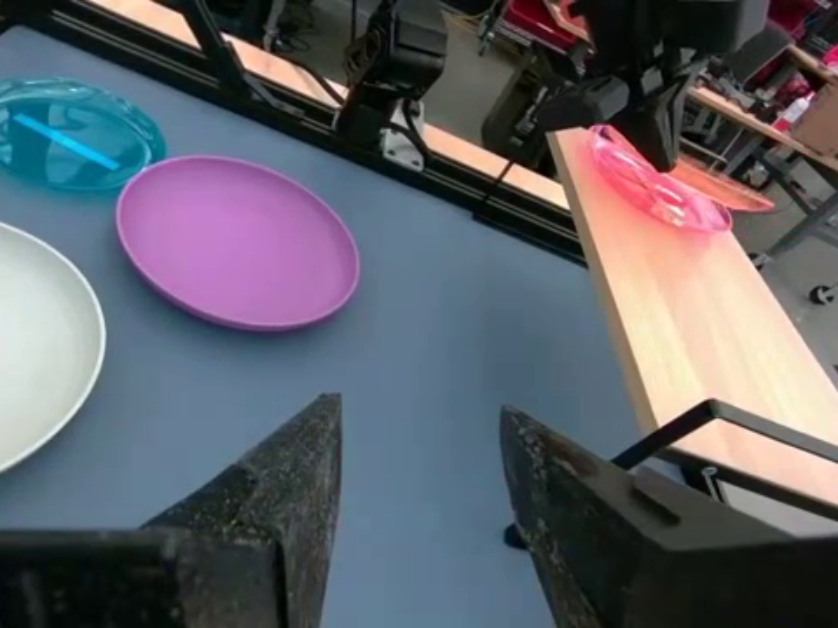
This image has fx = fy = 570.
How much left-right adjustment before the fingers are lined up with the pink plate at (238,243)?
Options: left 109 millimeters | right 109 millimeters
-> left 109 millimeters
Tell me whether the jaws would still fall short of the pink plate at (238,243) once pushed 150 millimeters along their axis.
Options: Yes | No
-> Yes
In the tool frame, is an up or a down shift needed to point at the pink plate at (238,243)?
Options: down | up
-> down
